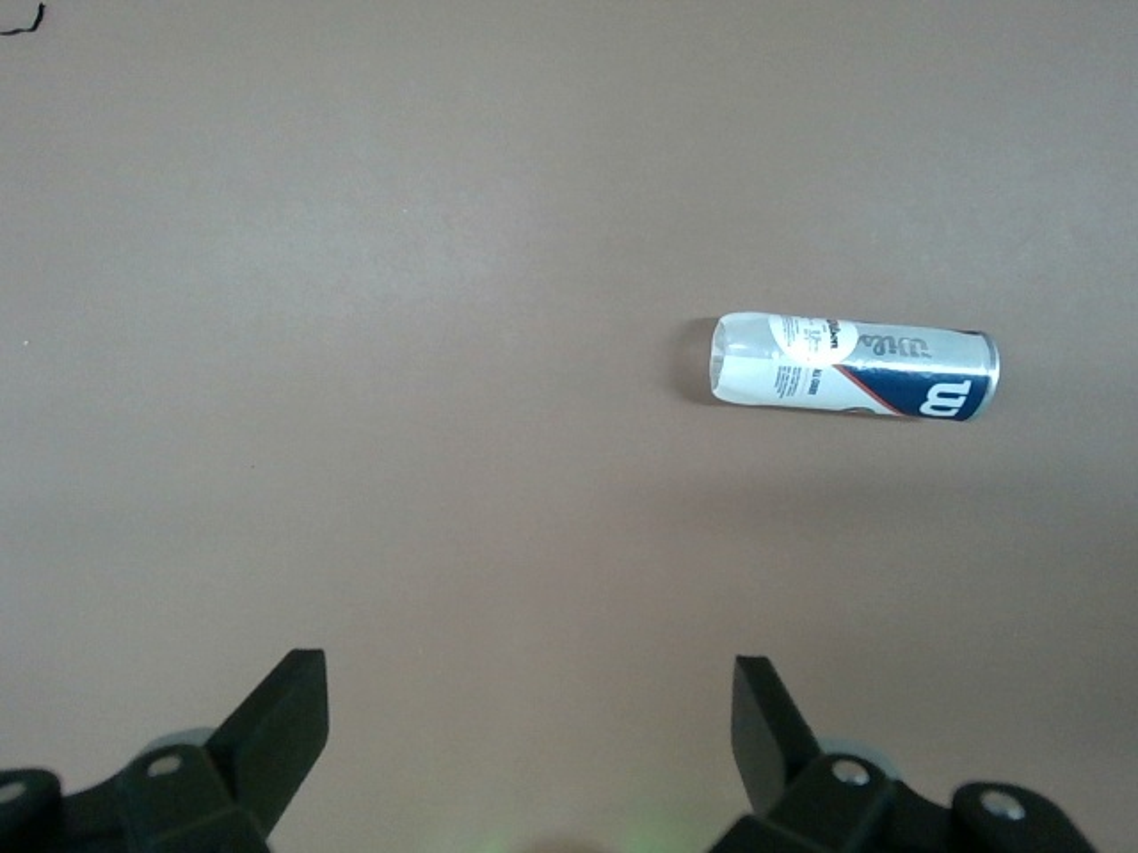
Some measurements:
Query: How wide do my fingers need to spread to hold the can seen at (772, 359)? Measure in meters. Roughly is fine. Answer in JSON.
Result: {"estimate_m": 0.07}
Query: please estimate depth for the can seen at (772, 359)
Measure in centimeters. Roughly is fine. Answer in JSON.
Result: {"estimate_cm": 53}
